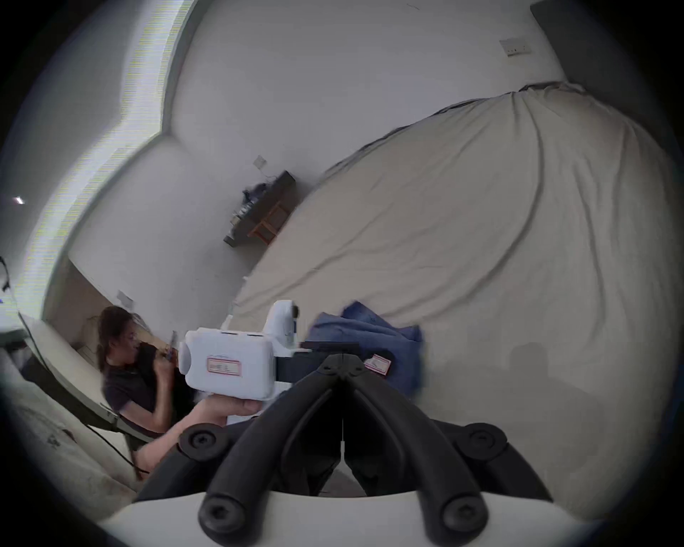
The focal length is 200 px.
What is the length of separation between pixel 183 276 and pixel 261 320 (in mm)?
1801

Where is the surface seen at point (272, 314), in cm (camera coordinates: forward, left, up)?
(21.2, 7.7, -4.5)

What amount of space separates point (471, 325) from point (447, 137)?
733 millimetres

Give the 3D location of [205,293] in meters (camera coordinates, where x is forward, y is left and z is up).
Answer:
(1.915, 1.519, -0.221)

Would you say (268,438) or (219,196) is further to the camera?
(219,196)

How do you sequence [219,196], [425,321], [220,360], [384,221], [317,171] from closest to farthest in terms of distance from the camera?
1. [220,360]
2. [425,321]
3. [384,221]
4. [317,171]
5. [219,196]

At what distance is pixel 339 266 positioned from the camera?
53.1 centimetres

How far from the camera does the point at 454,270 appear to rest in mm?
296

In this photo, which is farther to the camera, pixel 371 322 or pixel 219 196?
pixel 219 196

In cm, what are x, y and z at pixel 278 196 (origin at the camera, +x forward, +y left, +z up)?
(161.3, 54.7, 66.7)

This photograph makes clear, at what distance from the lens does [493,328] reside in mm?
205

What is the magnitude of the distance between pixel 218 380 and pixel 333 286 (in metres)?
0.361

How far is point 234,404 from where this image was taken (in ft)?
0.533

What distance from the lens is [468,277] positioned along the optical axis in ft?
0.890

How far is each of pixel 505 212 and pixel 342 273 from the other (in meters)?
0.386

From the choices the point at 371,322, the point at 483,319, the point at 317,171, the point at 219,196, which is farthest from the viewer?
the point at 219,196

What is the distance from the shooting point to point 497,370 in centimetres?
17.2

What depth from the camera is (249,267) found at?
228.4cm

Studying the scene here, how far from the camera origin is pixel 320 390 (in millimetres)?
76

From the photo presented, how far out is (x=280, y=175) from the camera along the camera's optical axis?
1.651 meters

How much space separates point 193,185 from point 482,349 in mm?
2729

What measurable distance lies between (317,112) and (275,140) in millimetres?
495

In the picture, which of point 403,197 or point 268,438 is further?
point 403,197
